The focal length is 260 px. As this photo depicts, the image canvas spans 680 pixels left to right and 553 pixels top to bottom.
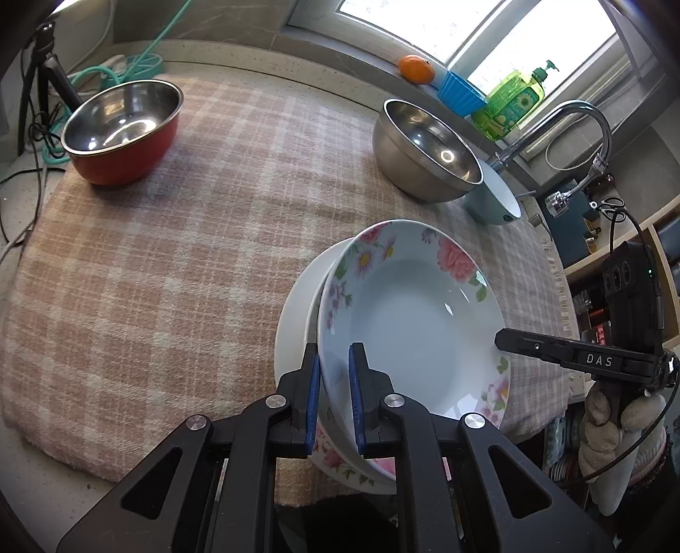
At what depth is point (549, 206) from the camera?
41.5 centimetres

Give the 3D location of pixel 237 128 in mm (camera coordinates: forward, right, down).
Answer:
(231, -105, -165)

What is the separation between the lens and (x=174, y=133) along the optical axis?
0.521 feet

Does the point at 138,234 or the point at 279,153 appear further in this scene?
the point at 279,153

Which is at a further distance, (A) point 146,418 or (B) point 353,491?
(B) point 353,491

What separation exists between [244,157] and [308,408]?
228 millimetres

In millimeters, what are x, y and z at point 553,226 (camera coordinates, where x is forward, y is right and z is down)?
(557, 643, -164)

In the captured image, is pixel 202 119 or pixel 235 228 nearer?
pixel 235 228

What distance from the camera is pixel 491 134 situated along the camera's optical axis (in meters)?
0.480

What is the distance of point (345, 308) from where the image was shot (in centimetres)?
15.0

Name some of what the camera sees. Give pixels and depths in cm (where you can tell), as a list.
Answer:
- counter (265, 59)
- flower-rimmed deep white plate (407, 314): 18.7 cm

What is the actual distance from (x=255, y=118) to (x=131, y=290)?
0.745 feet

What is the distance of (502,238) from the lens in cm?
38.5

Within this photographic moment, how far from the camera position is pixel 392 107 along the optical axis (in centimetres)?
25.9

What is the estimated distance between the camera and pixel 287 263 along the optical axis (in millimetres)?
197

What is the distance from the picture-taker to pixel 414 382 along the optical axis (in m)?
0.170

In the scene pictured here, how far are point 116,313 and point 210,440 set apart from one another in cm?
13.4

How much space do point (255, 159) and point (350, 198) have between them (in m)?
0.103
